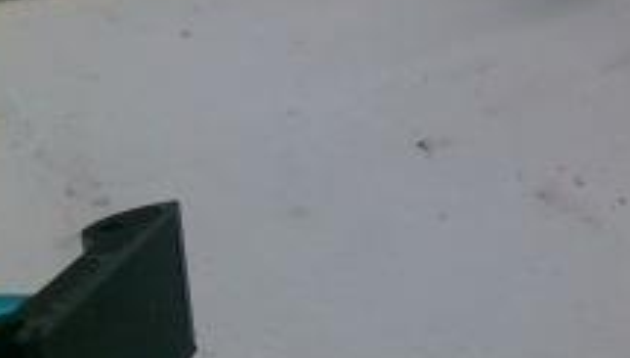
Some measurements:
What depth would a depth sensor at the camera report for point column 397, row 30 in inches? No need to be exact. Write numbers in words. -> thirteen inches
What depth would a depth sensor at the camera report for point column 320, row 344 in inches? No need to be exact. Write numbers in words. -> six inches
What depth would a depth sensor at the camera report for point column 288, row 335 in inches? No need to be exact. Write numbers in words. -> seven inches
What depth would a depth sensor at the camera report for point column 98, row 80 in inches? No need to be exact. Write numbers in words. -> twelve inches
